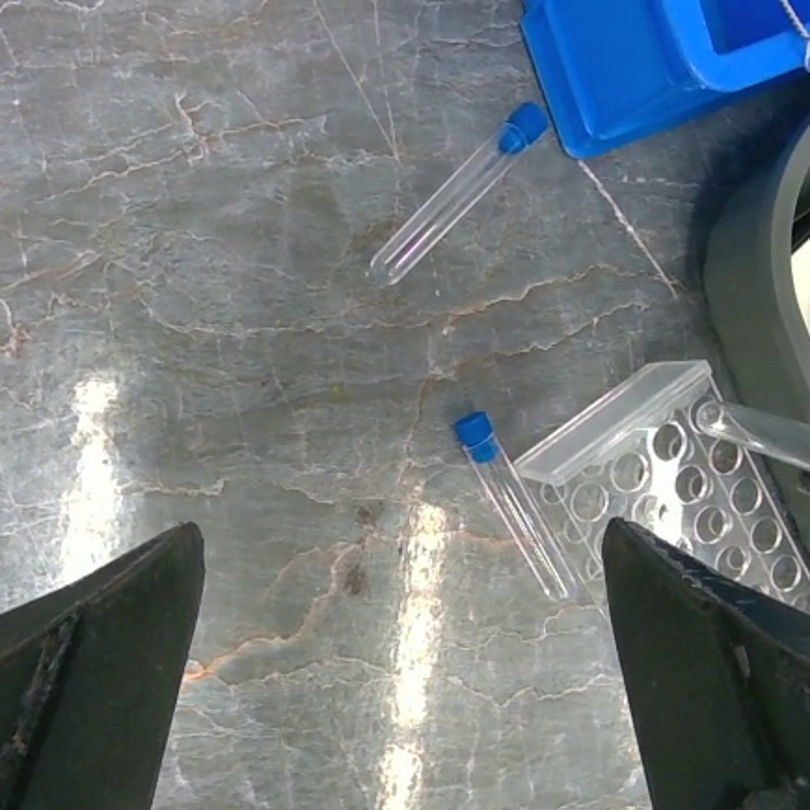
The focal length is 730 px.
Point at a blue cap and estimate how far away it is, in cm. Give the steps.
Position in the image: (477, 436)
Edge pixels: (468, 415), (486, 460)
Span in the image = √((486 - 468)² + (460 - 415)²) = 48 px
Physical span ≈ 1.8 cm
Distance from the camera = focal length · physical span / span in the image = 730 · 1.8 / 48 = 27.4 cm
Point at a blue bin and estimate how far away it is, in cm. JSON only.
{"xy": [630, 69], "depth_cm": 23.0}
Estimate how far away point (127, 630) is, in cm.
10.9
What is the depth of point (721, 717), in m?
0.093
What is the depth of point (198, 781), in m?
0.263
